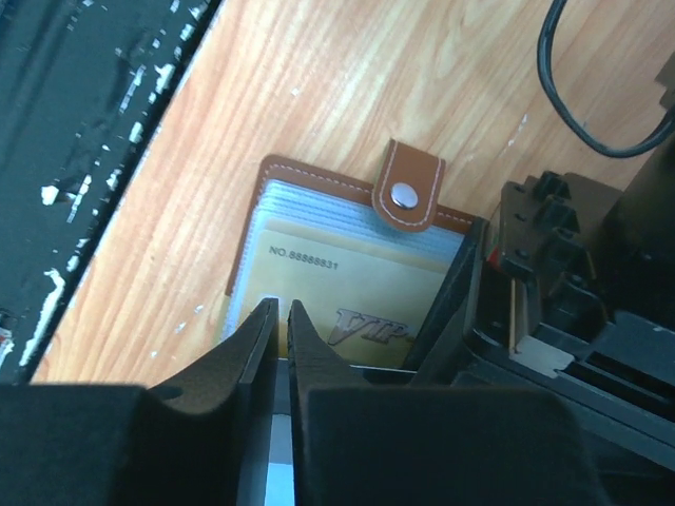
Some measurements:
Find the distance between pixel x=198, y=195 and the camera. Report lengths in millimetres. Tell me briefly.
=> It's roughly 171 mm from the lens.
Now find how far pixel x=198, y=195 is from pixel x=268, y=309. Report lengths in millimetres. Tell me briefly.
=> About 62 mm, straight-line.
I'd like the distance from the camera to pixel x=589, y=376. Report lengths in millimetres. Tell me briefly.
=> Approximately 93 mm.
Depth estimate for pixel x=268, y=309, please. Report lengths in millimetres. Tell me briefly.
=> Around 136 mm.
how far apart pixel x=537, y=186 and pixel x=589, y=376
Report lengths in millimetres. Tell me briefly.
=> Looks like 64 mm.
Pixel x=564, y=285 — depth, in millimetres? Tell me briefly.
=> Approximately 89 mm.
Between pixel x=609, y=123 and pixel x=496, y=81, how far is it, in millimetres? Tell me briefly.
=> Roughly 46 mm.
the depth at pixel x=496, y=81, in millimetres? Tell me briefly.
=> The depth is 173 mm.
